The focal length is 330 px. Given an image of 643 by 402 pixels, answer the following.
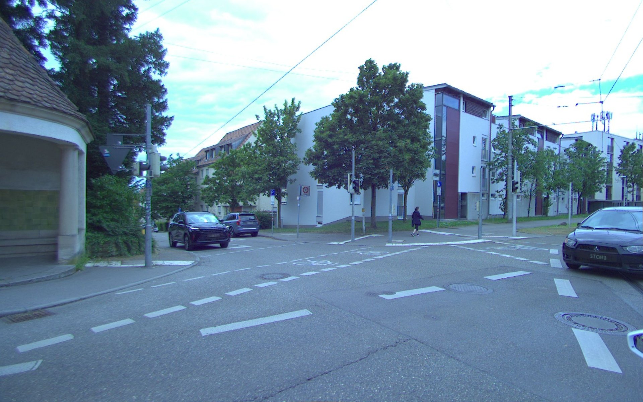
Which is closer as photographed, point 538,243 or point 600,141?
point 538,243

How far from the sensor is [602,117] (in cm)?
2481

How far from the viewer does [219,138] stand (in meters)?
58.7

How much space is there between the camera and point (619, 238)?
23.9 ft

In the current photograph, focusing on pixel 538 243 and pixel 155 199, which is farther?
pixel 155 199

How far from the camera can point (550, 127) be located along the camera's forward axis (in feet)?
143

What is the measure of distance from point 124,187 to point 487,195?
108 ft

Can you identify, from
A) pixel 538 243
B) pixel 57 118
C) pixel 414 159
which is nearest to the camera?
pixel 57 118

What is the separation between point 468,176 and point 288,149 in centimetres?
1764

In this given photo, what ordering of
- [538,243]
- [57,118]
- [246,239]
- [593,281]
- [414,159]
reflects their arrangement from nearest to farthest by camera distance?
[593,281], [57,118], [538,243], [246,239], [414,159]

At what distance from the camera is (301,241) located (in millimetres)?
15900

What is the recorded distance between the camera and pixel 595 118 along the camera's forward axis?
82.5 feet

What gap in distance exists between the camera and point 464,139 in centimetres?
3004

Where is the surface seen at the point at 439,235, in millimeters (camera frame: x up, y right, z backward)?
(-1561, 5815, -16596)

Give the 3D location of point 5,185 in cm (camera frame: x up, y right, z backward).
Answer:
(14, -263, -273)

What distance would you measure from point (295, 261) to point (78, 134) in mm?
6537

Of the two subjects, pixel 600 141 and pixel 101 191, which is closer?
pixel 101 191

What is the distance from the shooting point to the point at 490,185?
114ft

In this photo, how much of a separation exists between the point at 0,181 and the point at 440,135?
94.3ft

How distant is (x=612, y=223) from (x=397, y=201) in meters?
23.0

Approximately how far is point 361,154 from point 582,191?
44156mm

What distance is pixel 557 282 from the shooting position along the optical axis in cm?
633

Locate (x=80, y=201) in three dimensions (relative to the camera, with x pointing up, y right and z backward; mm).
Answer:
(61, -6790, -9196)
